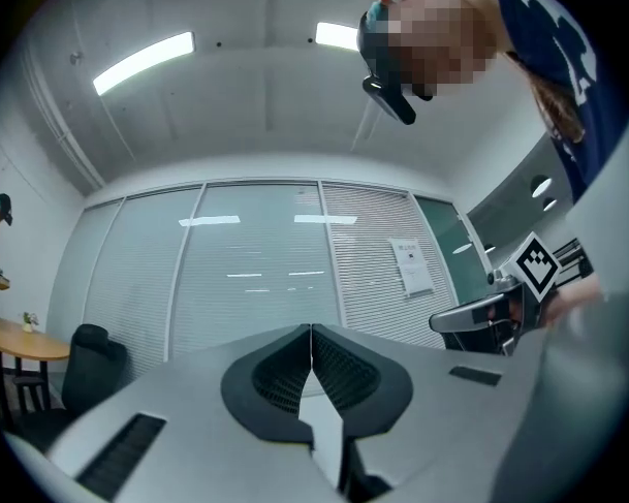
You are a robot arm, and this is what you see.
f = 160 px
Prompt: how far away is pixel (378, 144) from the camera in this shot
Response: 2093 millimetres

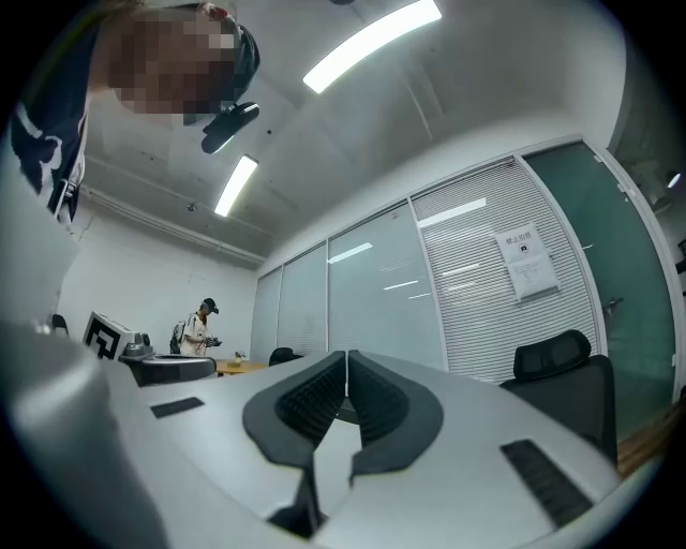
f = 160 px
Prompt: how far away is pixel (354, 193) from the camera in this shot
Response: 2045 millimetres

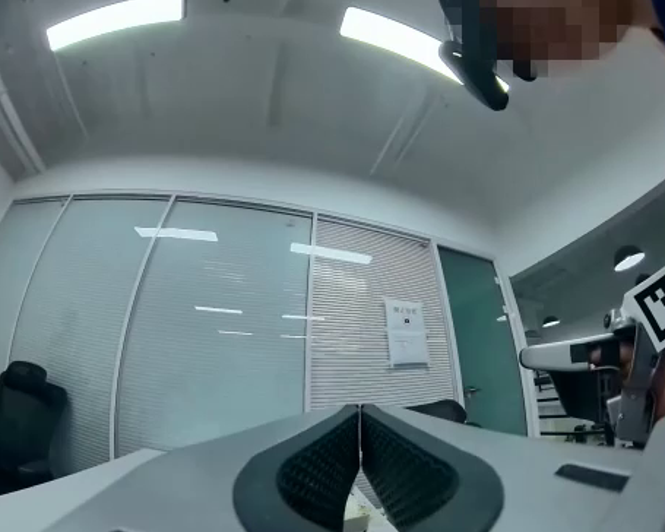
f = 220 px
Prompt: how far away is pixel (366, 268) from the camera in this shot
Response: 1648 millimetres

